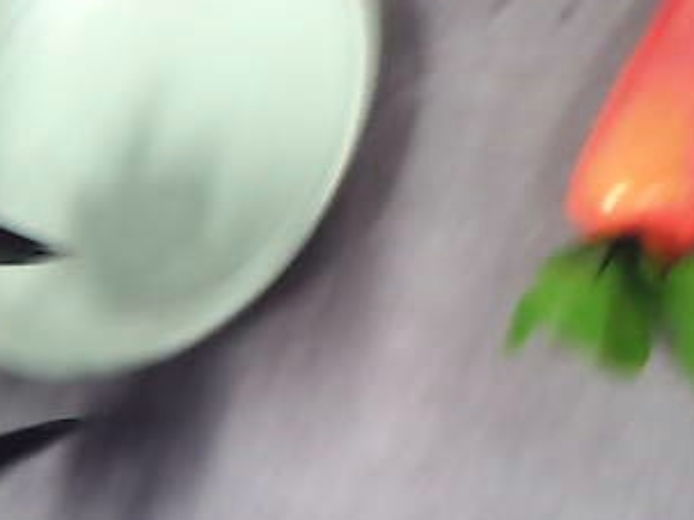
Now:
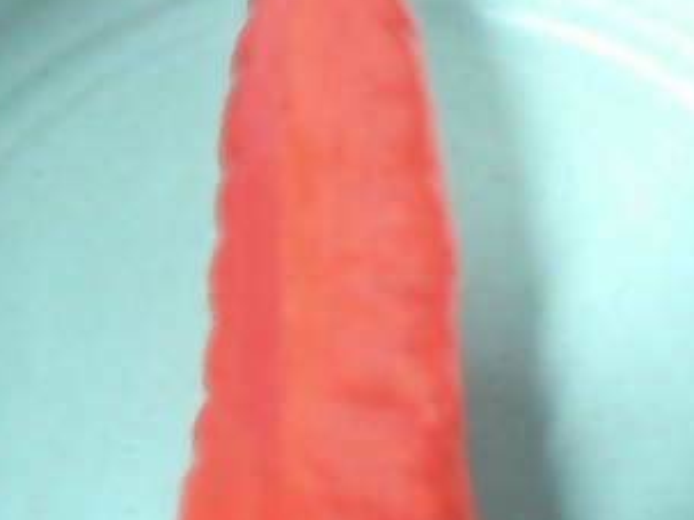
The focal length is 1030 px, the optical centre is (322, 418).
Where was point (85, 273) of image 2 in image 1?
[71, 119]
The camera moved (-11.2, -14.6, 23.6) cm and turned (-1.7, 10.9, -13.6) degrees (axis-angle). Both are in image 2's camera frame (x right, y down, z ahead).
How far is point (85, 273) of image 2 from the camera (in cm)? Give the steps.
Match in image 1: (71, 119)
Lens distortion: small
With the camera's turn undone = (71, 119) rotated by (1.7, -10.9, 13.6) degrees = (-62, -12)
Disparity in y = -12 − 273 = -285 px
Pixels from centre = -12 − 418 = -430 px
Depth = (focal length × move down − pixels from centre × move ahead) / disparity = (1030 × (-14.6) − (-430) × 23.6) / (-285) = (-15038 − (-10148)) / (-285) = -4890 / (-285) = 17.2 cm
